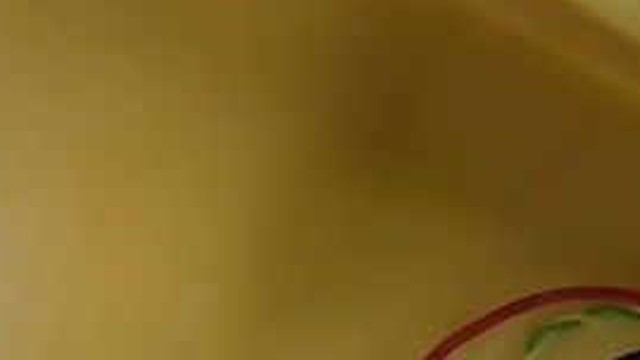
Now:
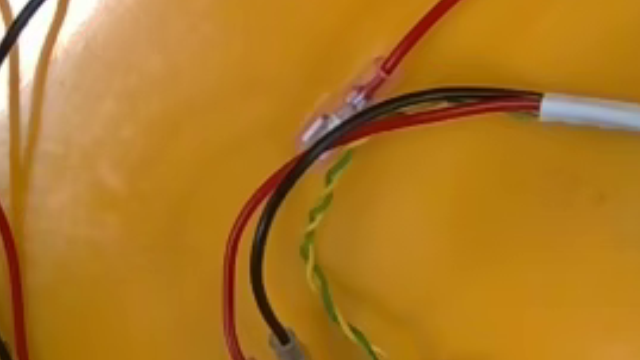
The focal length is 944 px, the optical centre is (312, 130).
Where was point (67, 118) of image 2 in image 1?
out of view
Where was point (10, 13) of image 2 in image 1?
out of view
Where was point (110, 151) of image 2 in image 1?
out of view
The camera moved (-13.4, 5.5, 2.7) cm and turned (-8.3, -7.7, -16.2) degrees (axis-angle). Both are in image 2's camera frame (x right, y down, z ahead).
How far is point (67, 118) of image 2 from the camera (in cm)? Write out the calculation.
Same point in image 1: out of view, so can't triangulate
Estimated depth ≈ 16.7 cm
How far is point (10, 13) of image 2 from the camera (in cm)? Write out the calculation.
Same point in image 1: out of view, so can't triangulate
Estimated depth ≈ 16.1 cm
